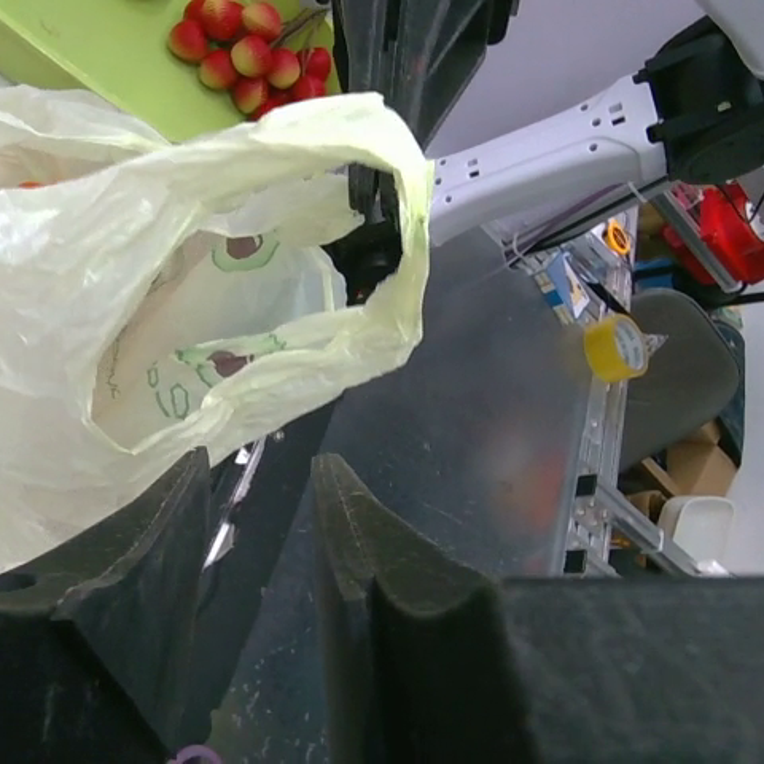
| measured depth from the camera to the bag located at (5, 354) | 0.17 metres |
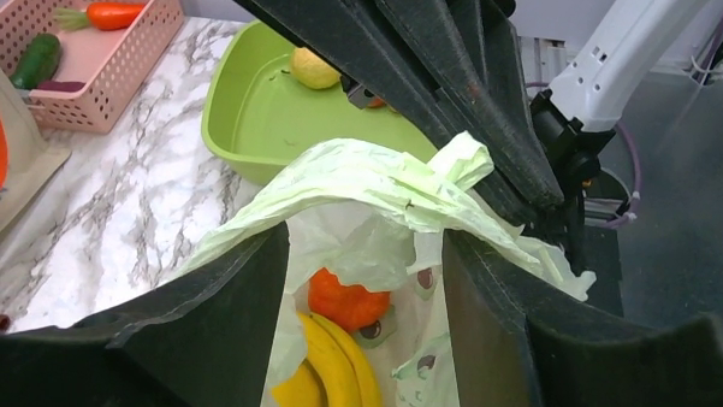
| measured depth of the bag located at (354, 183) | 0.12 metres |
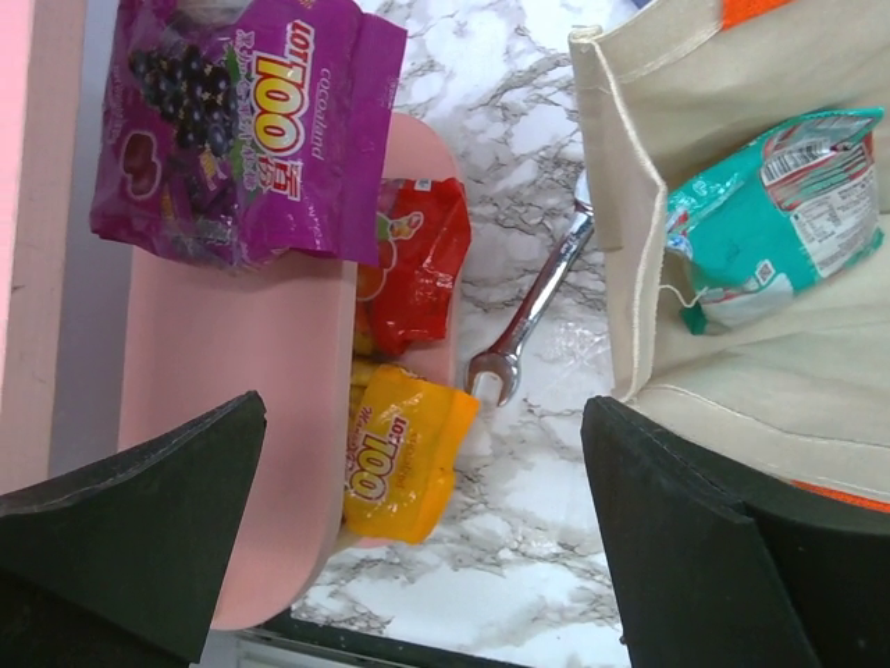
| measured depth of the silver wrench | 0.47 metres |
